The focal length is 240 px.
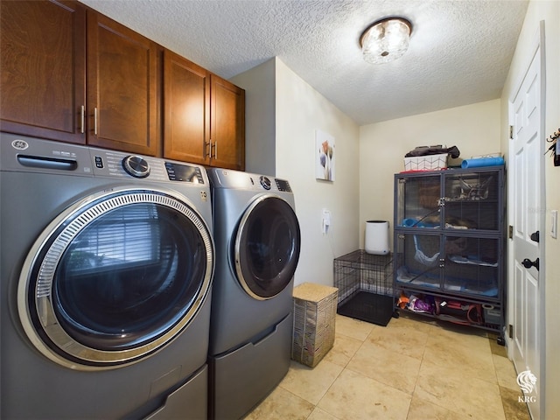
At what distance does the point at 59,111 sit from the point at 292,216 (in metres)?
1.31

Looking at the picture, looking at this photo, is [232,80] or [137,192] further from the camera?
[232,80]

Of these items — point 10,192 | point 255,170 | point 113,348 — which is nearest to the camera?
point 10,192

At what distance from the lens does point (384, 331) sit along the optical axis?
2201 mm

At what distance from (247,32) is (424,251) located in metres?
2.53

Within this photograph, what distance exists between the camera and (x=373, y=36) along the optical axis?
155 cm

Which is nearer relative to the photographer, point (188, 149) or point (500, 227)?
point (188, 149)

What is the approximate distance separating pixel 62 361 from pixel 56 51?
133cm

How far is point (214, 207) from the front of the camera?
3.83ft

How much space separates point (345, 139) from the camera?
2947 mm

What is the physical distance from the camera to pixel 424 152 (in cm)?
255

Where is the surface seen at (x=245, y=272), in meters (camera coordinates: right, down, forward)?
(-0.17, 0.32, 1.22)

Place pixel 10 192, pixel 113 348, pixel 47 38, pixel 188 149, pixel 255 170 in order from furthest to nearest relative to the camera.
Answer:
pixel 255 170, pixel 188 149, pixel 47 38, pixel 113 348, pixel 10 192

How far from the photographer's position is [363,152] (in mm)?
3307

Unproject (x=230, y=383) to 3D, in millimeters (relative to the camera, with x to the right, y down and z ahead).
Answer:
(-246, 863, 1201)

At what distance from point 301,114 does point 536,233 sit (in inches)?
69.4

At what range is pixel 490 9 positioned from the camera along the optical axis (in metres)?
1.39

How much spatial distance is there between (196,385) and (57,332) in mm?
631

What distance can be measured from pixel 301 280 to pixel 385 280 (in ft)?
4.75

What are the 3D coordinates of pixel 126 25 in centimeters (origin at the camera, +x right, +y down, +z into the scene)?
(-97, -116, 152)

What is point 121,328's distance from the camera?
82cm

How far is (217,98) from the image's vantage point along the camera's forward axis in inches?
73.2
